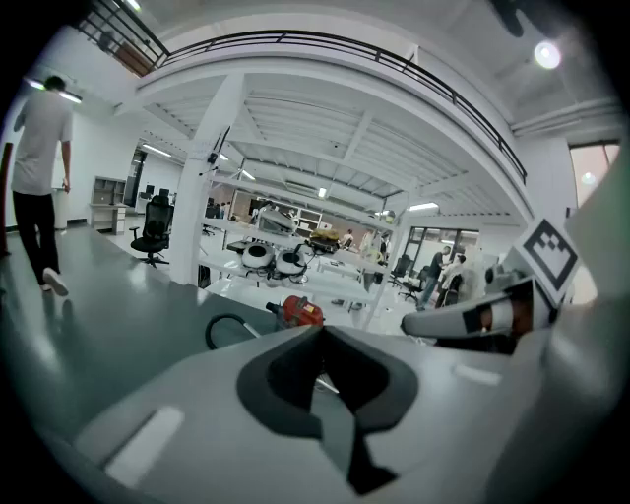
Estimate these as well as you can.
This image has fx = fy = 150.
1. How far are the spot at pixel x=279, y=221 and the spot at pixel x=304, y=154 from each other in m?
0.72 meters.
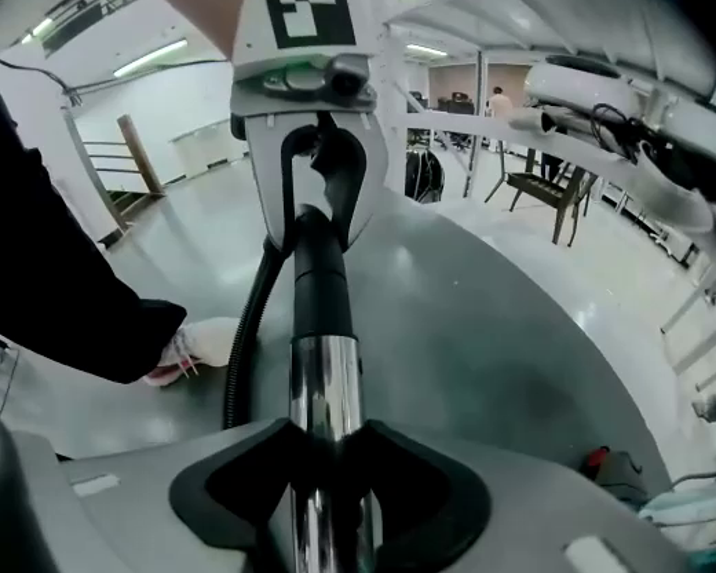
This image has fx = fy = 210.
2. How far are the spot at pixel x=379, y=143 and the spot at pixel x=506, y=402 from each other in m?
0.36 meters.
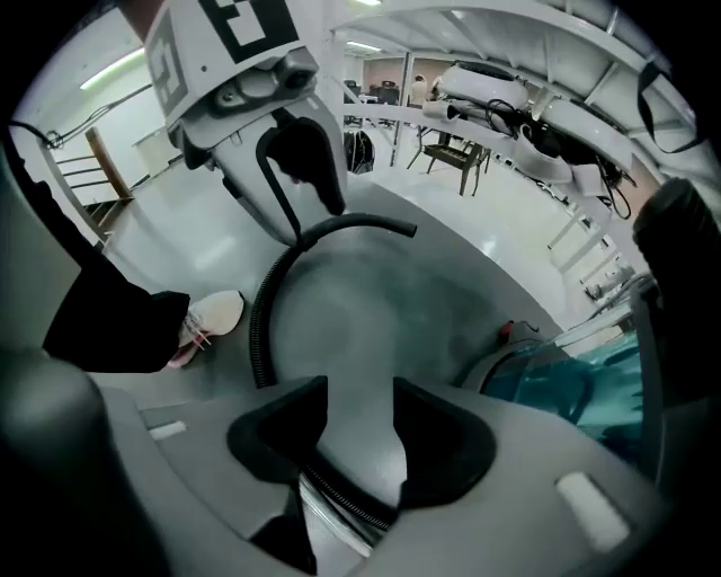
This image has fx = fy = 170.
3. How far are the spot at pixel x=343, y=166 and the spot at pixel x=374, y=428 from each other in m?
0.38 meters.
